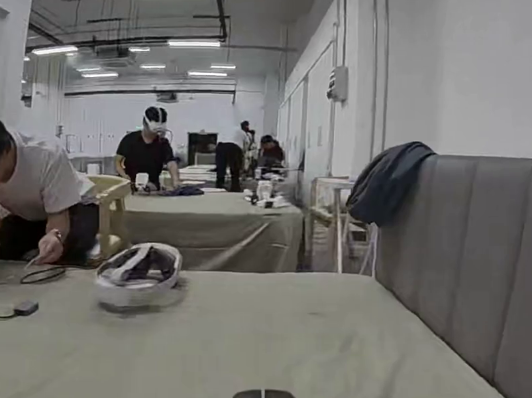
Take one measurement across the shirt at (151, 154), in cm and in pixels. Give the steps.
Physical size ≈ 44.2 cm
Opposite edges: (124, 166), (170, 146)
Size in pixels = sqrt((170 - 124)^2 + (166 - 146)^2) = 50 px
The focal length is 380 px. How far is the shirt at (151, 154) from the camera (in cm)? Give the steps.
Distance = focal length * physical size / size in pixels = 380 * 44.2 / 50 = 335.9 cm
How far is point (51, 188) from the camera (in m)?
1.131
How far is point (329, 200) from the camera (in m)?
2.834
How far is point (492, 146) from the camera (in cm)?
240.2
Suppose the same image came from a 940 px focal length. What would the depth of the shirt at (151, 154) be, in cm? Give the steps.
Distance = focal length * physical size / size in pixels = 940 * 44.2 / 50 = 831.0 cm
